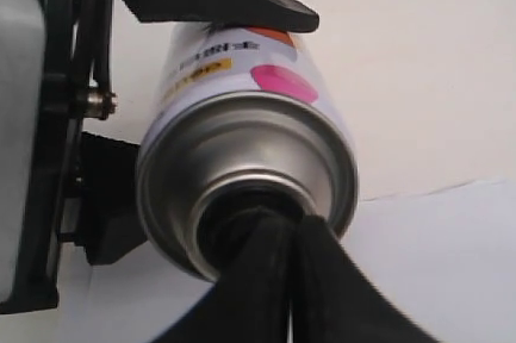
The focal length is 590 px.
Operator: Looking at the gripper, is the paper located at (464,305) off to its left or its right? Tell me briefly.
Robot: From what I can see, right.
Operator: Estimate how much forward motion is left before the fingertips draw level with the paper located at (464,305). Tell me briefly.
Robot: The paper located at (464,305) is 10.7 cm ahead.
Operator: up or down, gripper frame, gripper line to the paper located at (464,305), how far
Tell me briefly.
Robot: 8.6 cm down in the tool frame.
